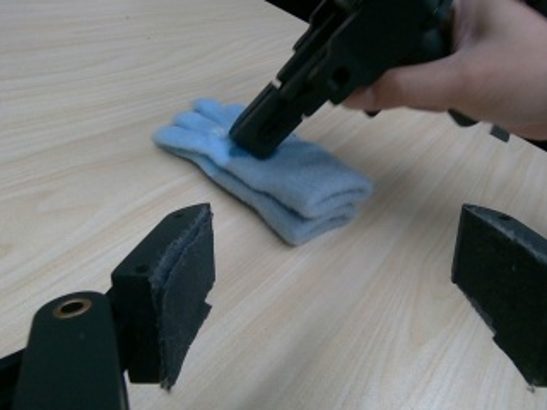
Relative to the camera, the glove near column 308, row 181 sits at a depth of 20.2 centimeters.
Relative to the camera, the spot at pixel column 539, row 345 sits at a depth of 6.8 centimeters.
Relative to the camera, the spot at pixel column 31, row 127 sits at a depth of 22.9 centimeters.
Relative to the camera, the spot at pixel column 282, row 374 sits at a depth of 15.5 centimeters.
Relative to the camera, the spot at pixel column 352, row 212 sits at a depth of 22.7 centimeters.
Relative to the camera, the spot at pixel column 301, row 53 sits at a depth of 20.8 centimeters.
